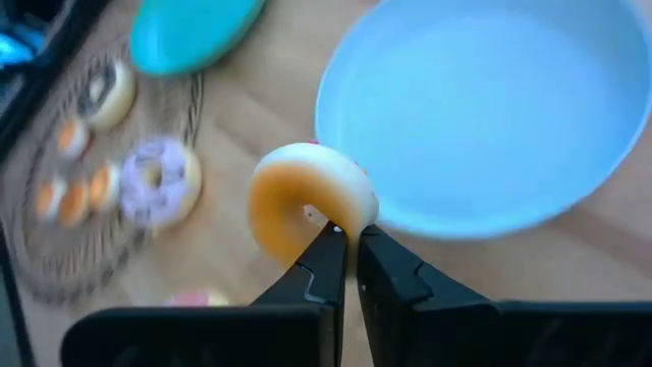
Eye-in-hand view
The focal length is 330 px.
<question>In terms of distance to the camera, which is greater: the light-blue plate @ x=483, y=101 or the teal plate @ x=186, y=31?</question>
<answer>the teal plate</answer>
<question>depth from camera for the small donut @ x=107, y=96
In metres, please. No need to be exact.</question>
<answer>0.39 metres</answer>
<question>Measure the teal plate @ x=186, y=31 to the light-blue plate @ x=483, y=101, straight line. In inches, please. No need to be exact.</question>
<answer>14 inches</answer>
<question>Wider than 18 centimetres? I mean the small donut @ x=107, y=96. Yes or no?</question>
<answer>no</answer>
